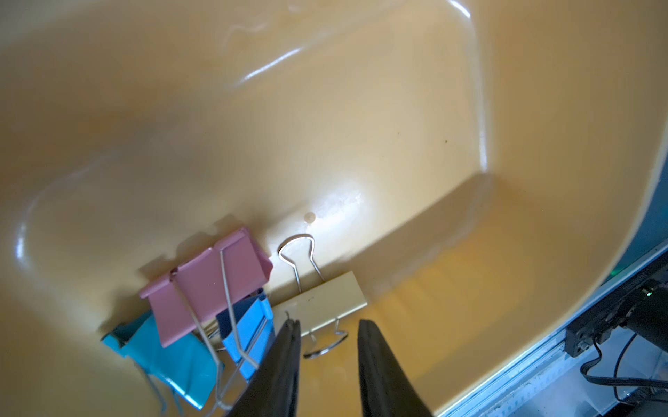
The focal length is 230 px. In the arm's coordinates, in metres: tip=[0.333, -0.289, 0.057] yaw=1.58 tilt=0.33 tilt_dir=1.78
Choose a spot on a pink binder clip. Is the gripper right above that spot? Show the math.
Pink binder clip: pixel (198, 275)
Spot straight below the gripper: (306, 266)
Gap right in the image ~ -0.051 m
Gap up in the image ~ 0.014 m, ignoring height (the point only appears below the landing spot because of the viewpoint)
Image right, in the arm's axes = (cos(yaw), sin(yaw)) = (cos(1.58), sin(1.58)) = (-0.009, 1.000)
Image up, in the arm's axes = (-sin(yaw), cos(yaw)) = (-1.000, -0.009)
Move = gap right * image right + gap up * image up = -0.051 * (-0.009, 1.000) + 0.014 * (-1.000, -0.009) = (-0.014, -0.051) m
New position = tip + move = (0.333, -0.289) + (-0.014, -0.051) = (0.319, -0.340) m
Length of the move = sqrt((-0.014)**2 + (-0.051)**2) = 0.053 m
Lined up (within 0.02 m)? 0.053 >= 0.02, so no
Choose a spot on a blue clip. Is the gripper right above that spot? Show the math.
Blue clip: pixel (182, 364)
Spot straight below the gripper: (306, 266)
Gap right in the image ~ -0.066 m
Gap up in the image ~ -0.027 m
Image right, in the arm's axes = (cos(yaw), sin(yaw)) = (cos(1.58), sin(1.58)) = (-0.009, 1.000)
Image up, in the arm's axes = (-sin(yaw), cos(yaw)) = (-1.000, -0.009)
Move = gap right * image right + gap up * image up = -0.066 * (-0.009, 1.000) + (-0.027) * (-1.000, -0.009) = (0.028, -0.066) m
New position = tip + move = (0.333, -0.289) + (0.028, -0.066) = (0.361, -0.355) m
Length of the move = sqrt(0.028**2 + (-0.066)**2) = 0.072 m
Lined up (within 0.02 m)? 0.072 >= 0.02, so no
